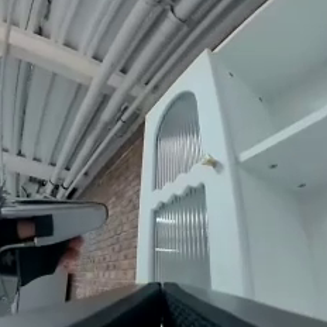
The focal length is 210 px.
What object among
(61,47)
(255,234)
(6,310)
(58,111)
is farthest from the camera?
(58,111)

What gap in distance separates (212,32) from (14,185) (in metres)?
3.892

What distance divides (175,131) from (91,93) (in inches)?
41.31

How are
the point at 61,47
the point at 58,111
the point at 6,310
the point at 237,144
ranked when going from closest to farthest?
the point at 6,310
the point at 237,144
the point at 61,47
the point at 58,111

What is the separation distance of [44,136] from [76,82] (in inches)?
38.50

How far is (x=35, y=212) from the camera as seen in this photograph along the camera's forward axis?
0.159 metres

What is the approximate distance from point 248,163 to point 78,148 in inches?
81.33

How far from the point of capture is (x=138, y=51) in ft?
4.563

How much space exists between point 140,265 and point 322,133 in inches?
17.11

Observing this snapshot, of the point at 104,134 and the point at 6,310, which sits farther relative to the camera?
the point at 104,134

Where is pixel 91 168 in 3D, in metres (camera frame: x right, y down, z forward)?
(-0.777, 0.047, 2.210)

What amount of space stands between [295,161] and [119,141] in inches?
65.07

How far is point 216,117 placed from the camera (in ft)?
1.240

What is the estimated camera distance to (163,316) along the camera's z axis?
9.3 cm

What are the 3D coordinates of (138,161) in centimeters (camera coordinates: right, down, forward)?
(-16.7, -1.6, 143.5)

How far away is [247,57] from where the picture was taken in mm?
477

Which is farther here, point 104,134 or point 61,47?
point 104,134

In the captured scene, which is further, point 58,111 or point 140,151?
point 58,111

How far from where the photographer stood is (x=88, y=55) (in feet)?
4.886

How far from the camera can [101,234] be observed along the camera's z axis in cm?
158.8

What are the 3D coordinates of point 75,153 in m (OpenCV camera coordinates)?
(-0.930, -0.120, 2.160)

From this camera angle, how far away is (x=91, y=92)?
1.335 metres

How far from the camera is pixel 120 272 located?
1151 mm
